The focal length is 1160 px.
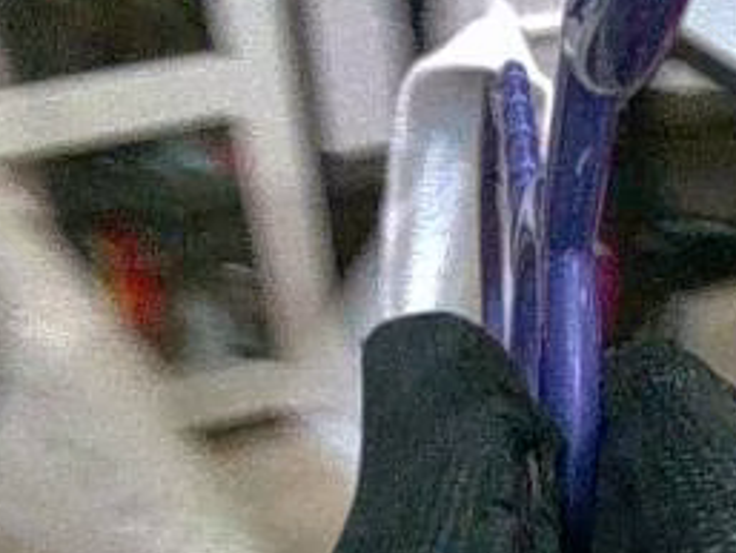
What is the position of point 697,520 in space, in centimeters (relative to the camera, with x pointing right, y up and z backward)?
(1.9, -1.4, -6.7)

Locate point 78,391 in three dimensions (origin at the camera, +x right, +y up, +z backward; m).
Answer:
(-0.120, -0.047, -0.492)

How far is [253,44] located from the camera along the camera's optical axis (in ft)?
3.51

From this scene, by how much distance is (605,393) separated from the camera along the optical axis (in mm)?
84

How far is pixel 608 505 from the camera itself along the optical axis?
2.92 inches

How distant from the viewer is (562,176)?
81 millimetres

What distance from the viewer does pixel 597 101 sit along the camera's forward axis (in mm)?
72

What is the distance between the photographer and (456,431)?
74mm

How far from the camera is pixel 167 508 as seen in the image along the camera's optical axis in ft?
1.68

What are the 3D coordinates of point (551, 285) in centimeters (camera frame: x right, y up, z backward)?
(1.4, -0.1, -8.7)

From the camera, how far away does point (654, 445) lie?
0.07 m

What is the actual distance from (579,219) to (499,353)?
0.01 m

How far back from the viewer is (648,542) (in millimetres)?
68
